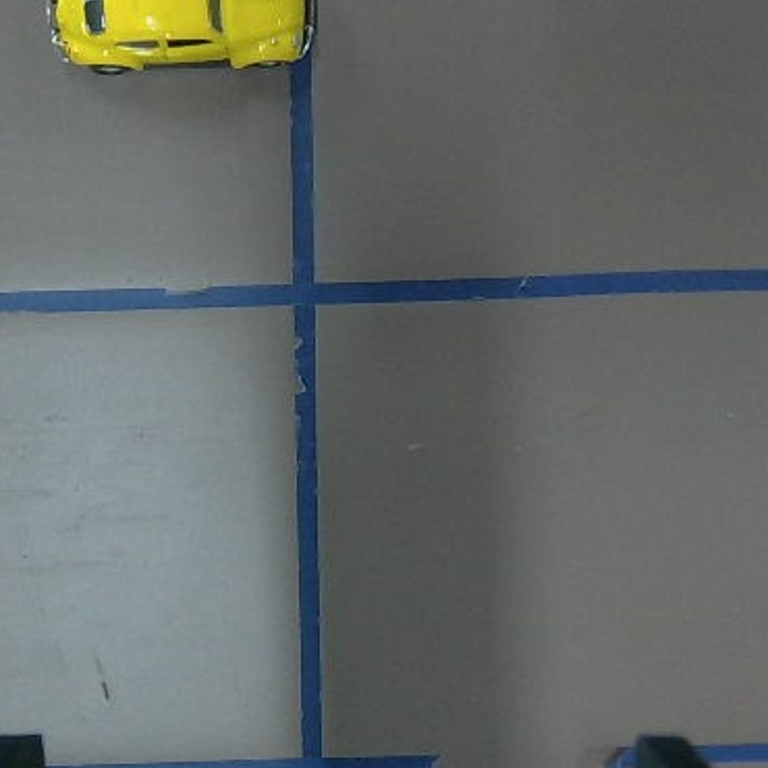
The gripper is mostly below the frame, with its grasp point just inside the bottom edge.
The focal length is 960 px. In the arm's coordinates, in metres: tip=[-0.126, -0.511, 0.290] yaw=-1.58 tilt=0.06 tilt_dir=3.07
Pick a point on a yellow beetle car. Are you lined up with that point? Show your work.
Yellow beetle car: at (129, 13)
Going straight down, the gripper lands at: (285, 432)
Error right in the picture: about -0.063 m
Error up in the picture: about 0.179 m
Picture right, in the arm's axes = (cos(yaw), sin(yaw)) = (cos(-1.58), sin(-1.58)) = (-0.009, -1.000)
Picture up, in the arm's axes = (-sin(yaw), cos(yaw)) = (1.000, -0.009)
Move = error right * picture right + error up * picture up = -0.063 * (-0.009, -1.000) + 0.179 * (1.000, -0.009) = (0.180, 0.061) m
New position = tip + move = (-0.126, -0.511) + (0.180, 0.061) = (0.054, -0.450) m
Length of the move = sqrt(0.180^2 + 0.061^2) = 0.190 m
Lined up (within 0.02 m)? 0.190 >= 0.02, so no
